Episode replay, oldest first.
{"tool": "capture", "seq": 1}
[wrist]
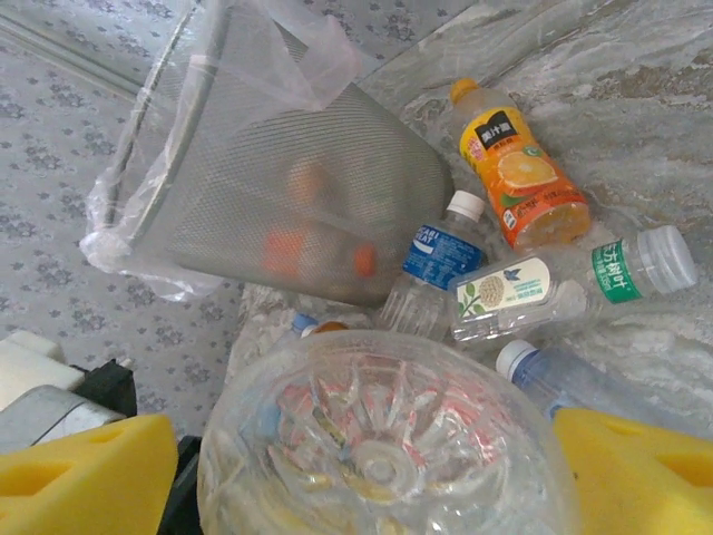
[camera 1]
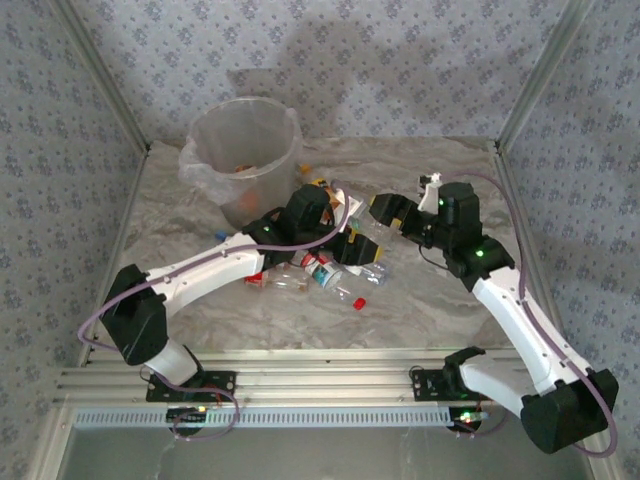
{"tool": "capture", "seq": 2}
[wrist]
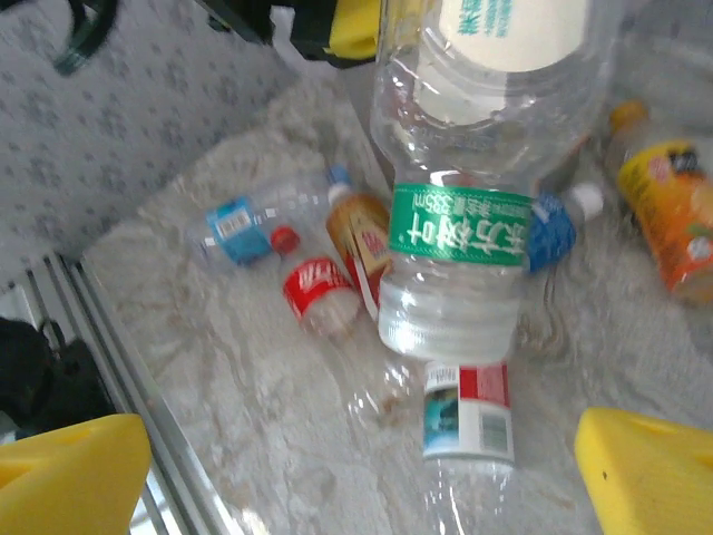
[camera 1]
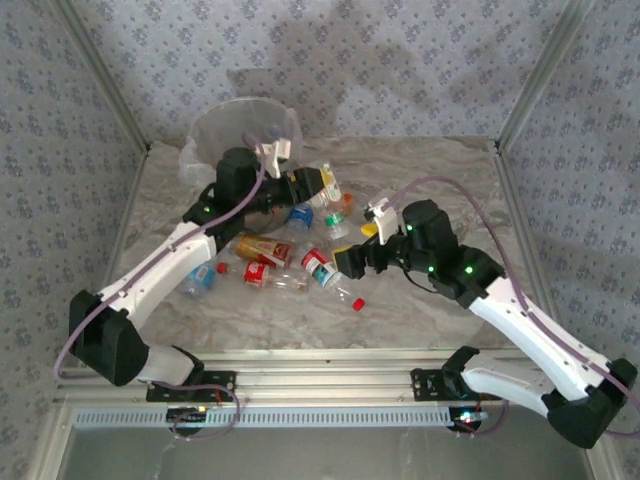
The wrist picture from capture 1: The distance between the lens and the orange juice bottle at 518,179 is 33.5 cm.
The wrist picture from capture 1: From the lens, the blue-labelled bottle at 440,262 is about 37.7 cm away.
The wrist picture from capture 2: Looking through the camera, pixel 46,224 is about 64.2 cm away.
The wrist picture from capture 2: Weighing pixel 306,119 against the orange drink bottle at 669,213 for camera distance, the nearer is the orange drink bottle at 669,213.
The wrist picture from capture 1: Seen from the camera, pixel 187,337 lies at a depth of 79.1 cm.
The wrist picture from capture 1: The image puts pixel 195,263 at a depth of 36.4 cm.
